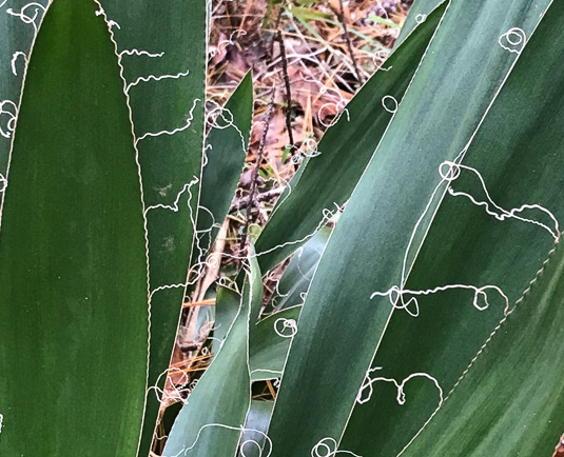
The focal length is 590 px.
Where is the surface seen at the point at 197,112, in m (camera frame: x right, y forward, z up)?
(-0.06, 0.41, 0.08)

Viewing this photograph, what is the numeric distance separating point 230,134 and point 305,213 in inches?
4.3

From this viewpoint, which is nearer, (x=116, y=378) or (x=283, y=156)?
(x=116, y=378)

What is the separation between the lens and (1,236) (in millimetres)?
238

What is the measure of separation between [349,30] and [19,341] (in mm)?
1081

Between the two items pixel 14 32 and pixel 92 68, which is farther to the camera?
pixel 14 32

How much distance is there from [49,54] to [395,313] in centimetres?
21

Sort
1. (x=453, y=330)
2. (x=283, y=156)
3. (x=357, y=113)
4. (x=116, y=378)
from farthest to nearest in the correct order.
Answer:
(x=283, y=156), (x=357, y=113), (x=453, y=330), (x=116, y=378)

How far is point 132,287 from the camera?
25cm

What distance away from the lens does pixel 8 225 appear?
24cm

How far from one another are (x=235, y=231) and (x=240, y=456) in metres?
0.48

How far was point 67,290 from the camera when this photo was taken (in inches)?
9.8

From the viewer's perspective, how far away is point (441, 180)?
1.19 feet

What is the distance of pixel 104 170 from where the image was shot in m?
0.23

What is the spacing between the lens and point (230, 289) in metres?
0.58

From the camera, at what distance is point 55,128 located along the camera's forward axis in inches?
9.0

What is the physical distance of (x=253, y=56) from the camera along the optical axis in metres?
1.18

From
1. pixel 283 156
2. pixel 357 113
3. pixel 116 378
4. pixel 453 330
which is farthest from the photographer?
pixel 283 156

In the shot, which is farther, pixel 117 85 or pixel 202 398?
pixel 202 398

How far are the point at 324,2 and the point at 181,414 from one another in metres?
1.07

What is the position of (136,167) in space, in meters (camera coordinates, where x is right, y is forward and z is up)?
(-0.06, 0.24, 0.02)

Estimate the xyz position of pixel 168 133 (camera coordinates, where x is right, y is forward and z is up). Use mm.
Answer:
(-78, 406, 65)

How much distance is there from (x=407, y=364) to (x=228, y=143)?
12.8 inches
